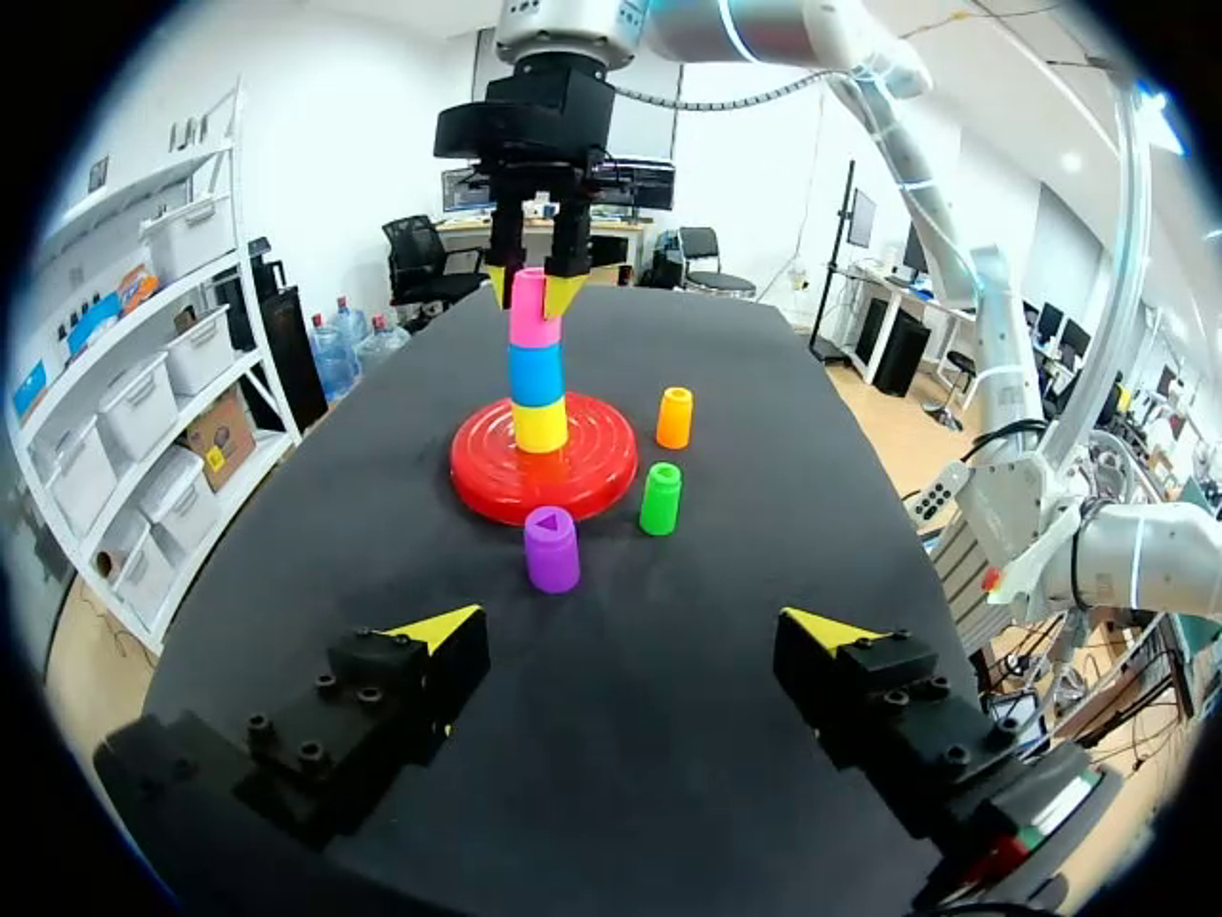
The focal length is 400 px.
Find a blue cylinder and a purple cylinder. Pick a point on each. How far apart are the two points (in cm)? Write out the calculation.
Blue cylinder: at (537, 367), depth ≈ 29.3 cm
Purple cylinder: at (548, 533), depth ≈ 23.7 cm
Gap in the image plane ≈ 11.7 cm
Depth gap = 29.3 - 23.7 = 5.6 cm
Total distance = √(gap in the image plane² + depth gap²) = √(11.7² + 5.6²) = 13.0 cm
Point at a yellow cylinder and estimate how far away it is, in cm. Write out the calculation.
Position in the image: (541, 428)
Edge pixels: (514, 430), (565, 424)
Size in pixels = √((565 - 514)² + (430 - 424)²) = 51 px
Real size ≈ 4.4 cm
Depth = focal length × real size / size in pixels = 400 × 4.4 / 51 = 34.5 cm
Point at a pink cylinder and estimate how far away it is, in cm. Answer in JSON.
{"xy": [531, 329], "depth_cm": 27.6}
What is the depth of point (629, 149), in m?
2.505
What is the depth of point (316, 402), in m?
1.495
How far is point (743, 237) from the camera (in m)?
2.879
